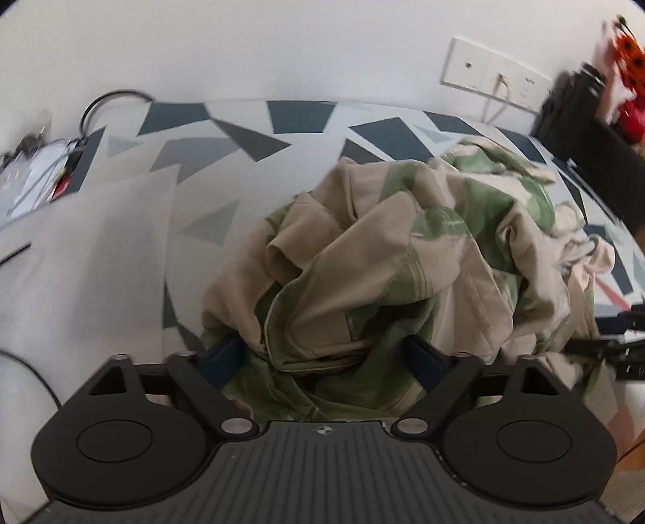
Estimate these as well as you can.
> Checking: how far is the point at x=507, y=145 from my camera right now?
Estimated at 0.440 m.
> Find the depth of the point at x=310, y=116.
0.377 m or so.
> Compared with the point at x=185, y=285, is the point at x=291, y=30 farther from the camera?
Yes
> What distance is the point at x=375, y=156 from the camera at?
Its depth is about 0.330 m.
